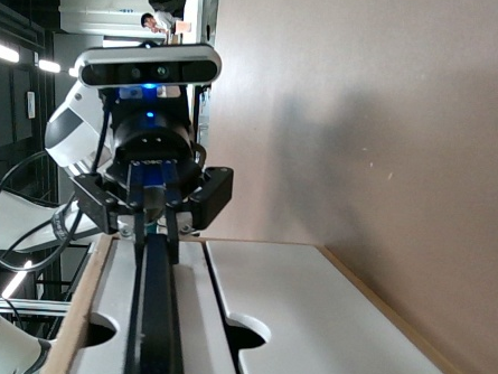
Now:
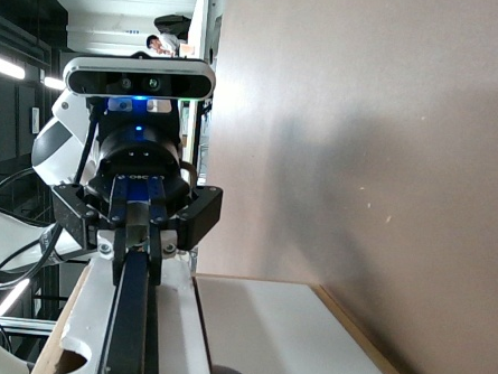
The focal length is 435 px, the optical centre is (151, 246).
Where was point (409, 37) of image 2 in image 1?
[408, 0]
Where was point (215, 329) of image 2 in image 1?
[228, 285]
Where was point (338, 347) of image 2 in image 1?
[344, 298]
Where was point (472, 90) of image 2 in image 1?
[468, 47]
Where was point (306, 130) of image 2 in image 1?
[308, 99]
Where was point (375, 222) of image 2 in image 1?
[377, 181]
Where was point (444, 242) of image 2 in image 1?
[442, 192]
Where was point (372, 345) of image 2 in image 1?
[375, 296]
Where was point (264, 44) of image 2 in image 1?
[264, 16]
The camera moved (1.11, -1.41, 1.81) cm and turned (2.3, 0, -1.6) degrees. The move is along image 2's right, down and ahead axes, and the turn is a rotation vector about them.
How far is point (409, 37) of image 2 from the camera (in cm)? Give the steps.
Same point in image 1: (408, 0)
Lens distortion: small
Without the rotation = (408, 0) rotated by (-2.3, 0, 1.6) degrees = (409, 30)
Parallax in y = 30 - 37 = -7 px, too small to triangulate
Estimated depth ~ 27.6 cm
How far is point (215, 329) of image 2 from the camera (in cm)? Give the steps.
Same point in image 1: (228, 285)
Lens distortion: small
Without the rotation = (228, 285) rotated by (-2.3, 0, 1.6) degrees = (227, 305)
Parallax in y = 305 - 329 = -24 px
Pixels from centre = 305 - 246 = 59 px
Depth = (focal length * move down - pixels from centre * move ahead) / parallax = (435 * (-1.41) - 59 * 1.81) / (-24) = (-613.35 - 106.79) / (-24) = -720.14 / (-24) = 30.0 cm
